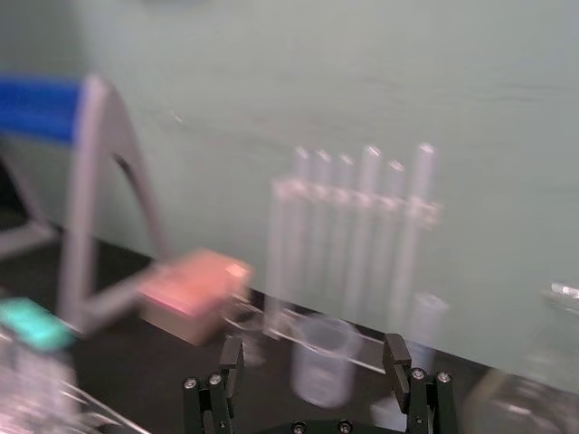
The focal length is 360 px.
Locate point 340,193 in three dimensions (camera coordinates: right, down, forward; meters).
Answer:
(0.049, -0.030, 0.366)

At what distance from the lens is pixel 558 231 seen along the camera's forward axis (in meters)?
0.538

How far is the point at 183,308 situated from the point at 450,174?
0.465 m

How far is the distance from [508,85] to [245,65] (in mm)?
465

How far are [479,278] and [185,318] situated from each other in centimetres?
49.3

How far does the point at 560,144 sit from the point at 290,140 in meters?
0.441

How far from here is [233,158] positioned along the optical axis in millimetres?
786

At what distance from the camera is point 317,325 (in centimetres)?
35.4

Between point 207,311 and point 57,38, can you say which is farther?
point 57,38

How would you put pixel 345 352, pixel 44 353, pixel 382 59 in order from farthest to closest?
1. pixel 382 59
2. pixel 345 352
3. pixel 44 353

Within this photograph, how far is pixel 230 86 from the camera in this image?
0.733 metres

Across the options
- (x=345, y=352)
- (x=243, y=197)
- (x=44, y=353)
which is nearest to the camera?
(x=44, y=353)

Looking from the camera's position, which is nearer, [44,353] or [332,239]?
[44,353]

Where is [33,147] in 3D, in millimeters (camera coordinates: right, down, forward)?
(-802, -231, 1088)

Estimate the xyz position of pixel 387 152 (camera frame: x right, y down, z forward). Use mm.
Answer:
(167, -125, 629)

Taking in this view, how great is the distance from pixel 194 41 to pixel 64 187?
2.173 ft

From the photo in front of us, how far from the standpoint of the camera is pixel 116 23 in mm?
813

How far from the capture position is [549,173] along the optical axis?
0.523 metres

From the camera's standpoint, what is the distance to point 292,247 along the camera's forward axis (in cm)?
40.1

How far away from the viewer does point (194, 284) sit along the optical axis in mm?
426

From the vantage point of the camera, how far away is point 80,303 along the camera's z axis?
0.400 m

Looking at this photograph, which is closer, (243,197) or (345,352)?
(345,352)

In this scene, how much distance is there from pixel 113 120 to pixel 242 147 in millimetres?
394
